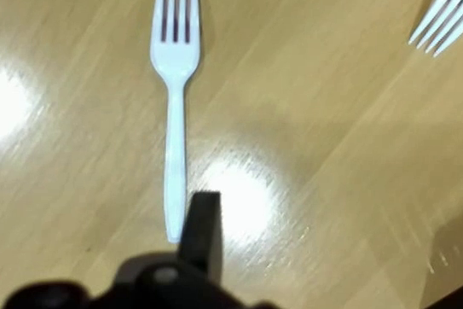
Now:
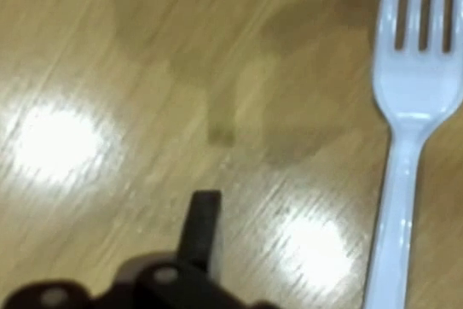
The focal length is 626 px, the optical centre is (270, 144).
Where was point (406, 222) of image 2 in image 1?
[181, 131]
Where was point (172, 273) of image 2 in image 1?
on the gripper
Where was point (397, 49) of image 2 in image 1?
[162, 40]
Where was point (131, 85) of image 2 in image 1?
[27, 58]
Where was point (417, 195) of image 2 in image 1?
[188, 117]
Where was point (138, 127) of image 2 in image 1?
[32, 81]
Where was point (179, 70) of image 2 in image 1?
[53, 50]
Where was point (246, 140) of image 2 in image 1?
[93, 87]
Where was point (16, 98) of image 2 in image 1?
out of view
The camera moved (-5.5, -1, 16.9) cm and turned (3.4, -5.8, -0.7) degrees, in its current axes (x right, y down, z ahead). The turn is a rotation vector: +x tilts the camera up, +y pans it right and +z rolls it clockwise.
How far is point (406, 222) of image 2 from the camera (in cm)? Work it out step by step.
Match in image 1: (181, 131)
Lens distortion: small
Without the rotation = (181, 131) rotated by (-3.4, 5.8, 0.7) degrees = (245, 167)
Parallax in x = 245 - 406 = -161 px
Pixels from centre = 245 - 270 = -25 px
Depth = (focal length * move right - pixels from centre * move ahead) / parallax = (626 * (-5.5) - (-25) * 16.9) / (-161) = (-3443 - (-422.5)) / (-161) = -3020.5 / (-161) = 18.8 cm
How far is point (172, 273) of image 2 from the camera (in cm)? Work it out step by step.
Match in image 1: it moves with the camera, so can't triangulate
Depth by eye ~ 11.6 cm
